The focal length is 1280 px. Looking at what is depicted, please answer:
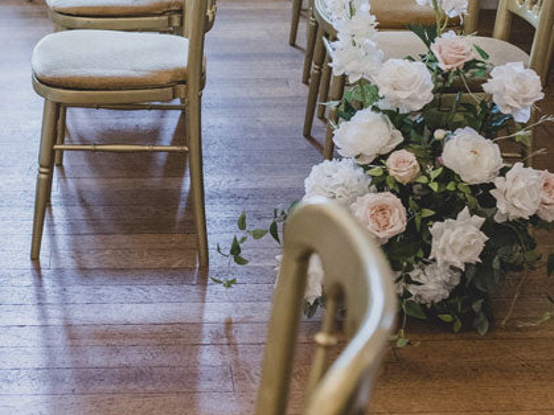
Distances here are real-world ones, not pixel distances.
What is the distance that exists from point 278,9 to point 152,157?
1.73 m

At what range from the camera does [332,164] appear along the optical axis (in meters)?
2.89

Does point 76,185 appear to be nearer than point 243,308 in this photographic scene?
No

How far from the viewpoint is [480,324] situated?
9.61ft

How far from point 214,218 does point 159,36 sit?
0.52m

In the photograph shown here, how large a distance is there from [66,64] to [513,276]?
121cm

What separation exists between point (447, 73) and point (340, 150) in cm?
29

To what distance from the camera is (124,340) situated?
2.84 meters

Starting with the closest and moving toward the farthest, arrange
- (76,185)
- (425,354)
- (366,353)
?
(366,353) < (425,354) < (76,185)

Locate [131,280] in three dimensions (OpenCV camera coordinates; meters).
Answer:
(-0.35, 0.18, 3.10)

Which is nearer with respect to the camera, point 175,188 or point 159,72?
point 159,72

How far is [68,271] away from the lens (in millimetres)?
3124

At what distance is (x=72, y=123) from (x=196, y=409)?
169cm

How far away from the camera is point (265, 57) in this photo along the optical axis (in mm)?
4751

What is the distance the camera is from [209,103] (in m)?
4.27

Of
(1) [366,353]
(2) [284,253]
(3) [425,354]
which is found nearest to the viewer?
(1) [366,353]

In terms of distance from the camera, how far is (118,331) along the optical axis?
287 cm

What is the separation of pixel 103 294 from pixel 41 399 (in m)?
0.47

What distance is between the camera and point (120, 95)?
3.00 m

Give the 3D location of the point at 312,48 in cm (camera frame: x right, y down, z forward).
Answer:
(12, -52, 415)

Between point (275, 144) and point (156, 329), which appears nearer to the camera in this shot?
point (156, 329)

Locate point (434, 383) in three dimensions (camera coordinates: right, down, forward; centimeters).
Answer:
(33, 37, 275)

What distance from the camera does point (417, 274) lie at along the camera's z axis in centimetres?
286
